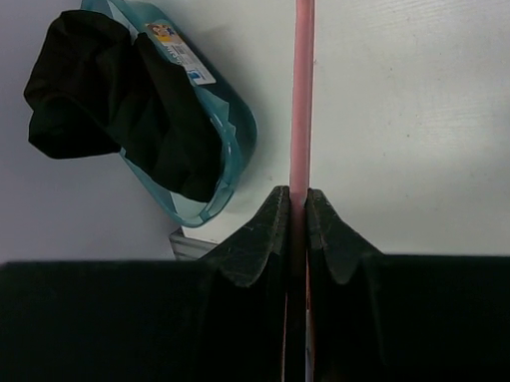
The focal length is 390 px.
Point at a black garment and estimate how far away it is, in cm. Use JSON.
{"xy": [103, 93], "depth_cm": 48.9}
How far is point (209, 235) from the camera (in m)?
0.74
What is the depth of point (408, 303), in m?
0.03
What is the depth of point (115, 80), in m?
0.48
